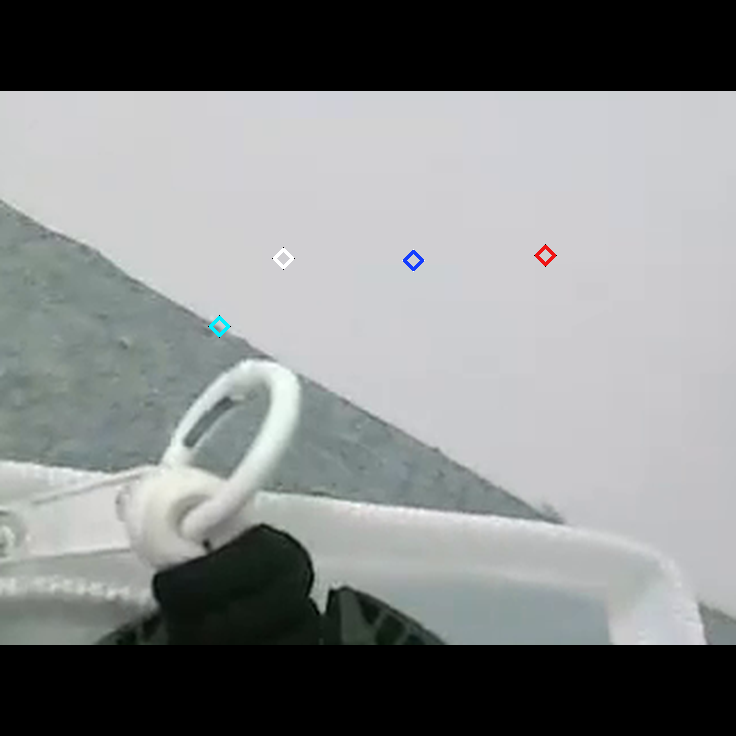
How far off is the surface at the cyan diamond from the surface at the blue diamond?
The Euclidean distance from the surface at the blue diamond to the surface at the cyan diamond measures 4.3 inches.
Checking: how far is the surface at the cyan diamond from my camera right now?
Measured from the camera, the surface at the cyan diamond is 21.3 inches away.
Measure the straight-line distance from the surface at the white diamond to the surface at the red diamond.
The Euclidean distance from the surface at the white diamond to the surface at the red diamond measures 5.4 inches.
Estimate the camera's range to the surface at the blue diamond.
Along the camera's viewing axis, the surface at the blue diamond is 20.2 inches out.
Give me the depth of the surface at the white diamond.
The camera sees the surface at the white diamond at a depth of 21.1 inches.
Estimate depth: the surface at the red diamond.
The surface at the red diamond lies at roughly 19.2 inches from the camera.
